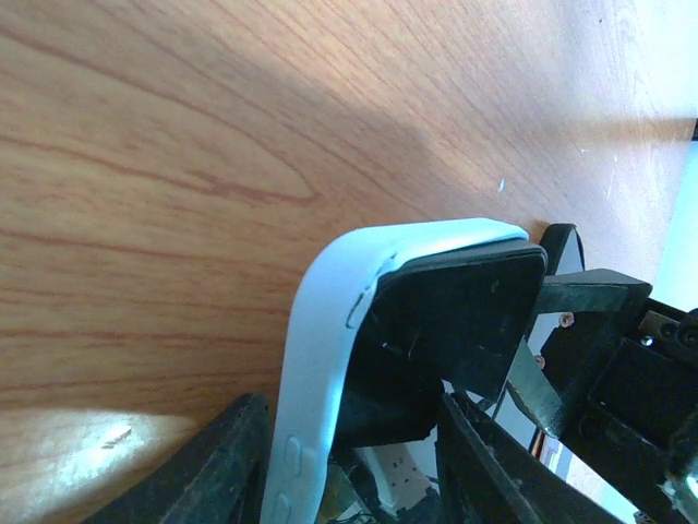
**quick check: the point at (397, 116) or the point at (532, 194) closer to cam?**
In the comparison between the point at (397, 116) and the point at (532, 194), the closer to the camera is the point at (397, 116).

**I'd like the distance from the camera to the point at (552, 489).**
The point at (552, 489) lies at roughly 2.2 inches from the camera.

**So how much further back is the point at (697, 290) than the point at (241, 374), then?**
The extra depth of the point at (697, 290) over the point at (241, 374) is 23.6 inches.

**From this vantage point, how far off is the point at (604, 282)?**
In camera coordinates, the point at (604, 282) has a depth of 5.7 inches.

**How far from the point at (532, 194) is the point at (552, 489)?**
In the real scene, the point at (552, 489) and the point at (532, 194) are separated by 6.7 inches, point to point.

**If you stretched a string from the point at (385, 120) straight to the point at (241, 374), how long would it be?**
Measured in 3D, the distance from the point at (385, 120) to the point at (241, 374) is 2.9 inches.

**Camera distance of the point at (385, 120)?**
From the viewpoint of this photo, the point at (385, 120) is 4.4 inches away.

